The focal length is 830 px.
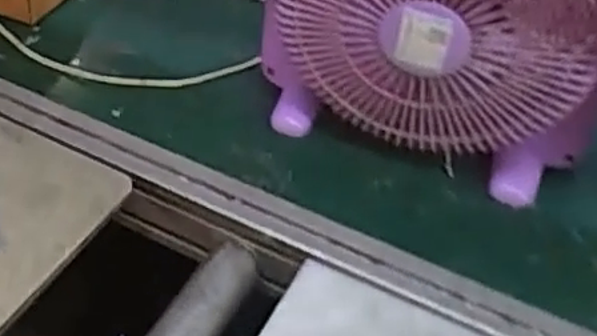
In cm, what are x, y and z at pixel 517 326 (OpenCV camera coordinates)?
(16.6, 12.1, 69.1)

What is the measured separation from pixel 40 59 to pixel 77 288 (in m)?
0.246

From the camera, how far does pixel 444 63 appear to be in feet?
2.299

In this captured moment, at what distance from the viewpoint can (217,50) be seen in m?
0.892

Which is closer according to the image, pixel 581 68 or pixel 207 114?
pixel 581 68

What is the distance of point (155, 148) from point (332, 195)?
171mm

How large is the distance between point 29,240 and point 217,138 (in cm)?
20.9

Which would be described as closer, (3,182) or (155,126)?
(3,182)

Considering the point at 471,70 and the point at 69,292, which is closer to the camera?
the point at 471,70

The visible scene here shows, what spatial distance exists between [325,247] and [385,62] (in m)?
0.166

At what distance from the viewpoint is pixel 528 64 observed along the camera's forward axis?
69.1 cm

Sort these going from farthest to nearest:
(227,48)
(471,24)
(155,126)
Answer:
(227,48) → (155,126) → (471,24)

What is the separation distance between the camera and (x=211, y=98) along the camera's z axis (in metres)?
0.850

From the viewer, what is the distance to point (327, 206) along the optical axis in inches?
29.64

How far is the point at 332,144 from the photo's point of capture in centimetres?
82.0

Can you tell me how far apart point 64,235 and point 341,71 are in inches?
11.06

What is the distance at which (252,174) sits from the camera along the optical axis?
76.6 centimetres

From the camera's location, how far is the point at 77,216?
686 mm

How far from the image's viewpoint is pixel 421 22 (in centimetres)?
67.4

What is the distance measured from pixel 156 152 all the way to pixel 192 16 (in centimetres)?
24.4

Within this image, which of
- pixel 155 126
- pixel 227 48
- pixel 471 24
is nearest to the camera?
pixel 471 24

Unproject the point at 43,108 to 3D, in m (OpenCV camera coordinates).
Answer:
(-0.254, -0.058, 0.797)

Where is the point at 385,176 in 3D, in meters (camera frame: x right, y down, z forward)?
(0.078, 0.007, 0.795)
